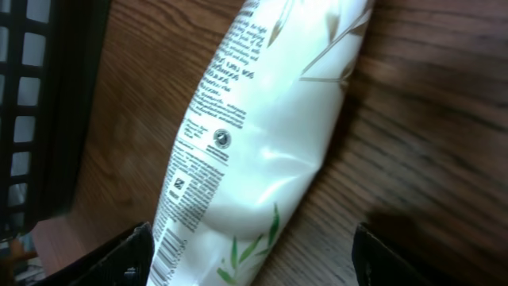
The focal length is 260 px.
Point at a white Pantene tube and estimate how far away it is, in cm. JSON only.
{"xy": [255, 134], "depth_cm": 9.7}
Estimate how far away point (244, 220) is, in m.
0.10
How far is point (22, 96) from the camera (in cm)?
21.9
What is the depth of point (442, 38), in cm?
8.9
